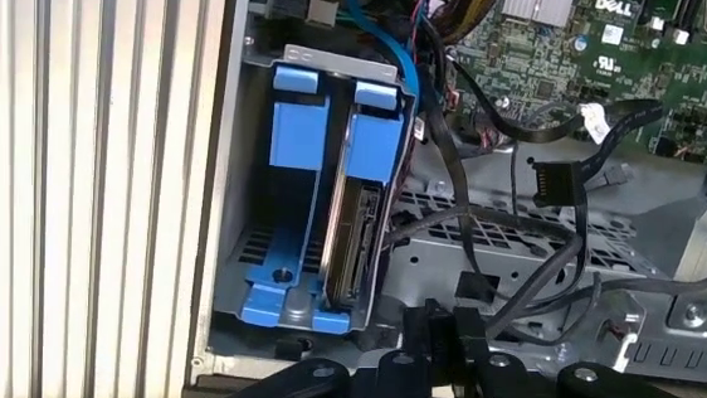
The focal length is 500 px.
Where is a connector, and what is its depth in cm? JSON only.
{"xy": [561, 187], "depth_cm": 15.6}
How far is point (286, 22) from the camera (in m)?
0.222
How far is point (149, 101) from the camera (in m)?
0.342
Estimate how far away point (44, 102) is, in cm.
33.5
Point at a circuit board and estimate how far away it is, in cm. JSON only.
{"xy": [605, 57], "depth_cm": 33.6}
